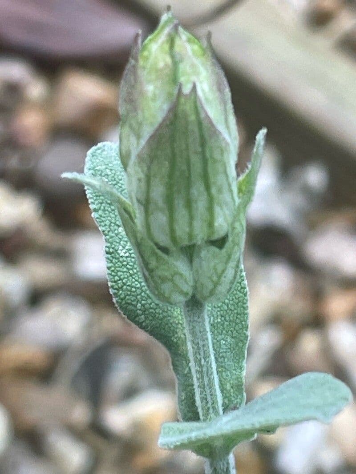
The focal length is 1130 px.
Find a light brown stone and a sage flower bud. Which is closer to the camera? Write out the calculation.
Light brown stone: pixel (85, 103), depth: about 17.6 cm
Sage flower bud: pixel (183, 168), depth: about 7.0 cm
Comparison: 7.0 < 17.6
Answer: sage flower bud
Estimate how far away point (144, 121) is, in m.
0.07
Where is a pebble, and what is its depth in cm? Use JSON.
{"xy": [286, 195], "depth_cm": 17.2}
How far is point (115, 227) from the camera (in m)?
0.08
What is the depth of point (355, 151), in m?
0.17
